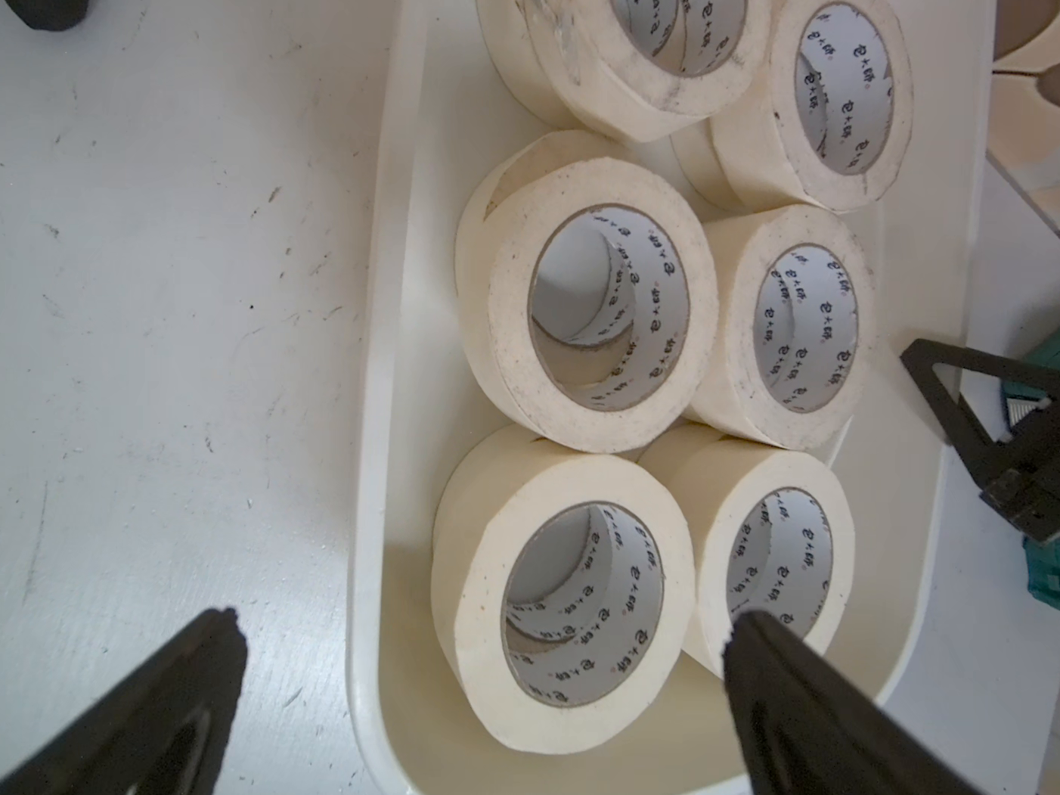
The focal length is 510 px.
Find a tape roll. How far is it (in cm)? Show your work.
Location: (562, 601)
Opposite edges: (432, 562), (681, 638)
Size in the image = √((681 − 432)² + (638 − 562)²) = 260 px
Physical size ≈ 11.2 cm
Depth = focal length × physical size / size in the image = 510 × 11.2 / 260 = 22.0 cm
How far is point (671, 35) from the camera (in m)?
0.222
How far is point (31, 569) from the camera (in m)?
0.199
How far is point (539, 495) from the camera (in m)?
0.193
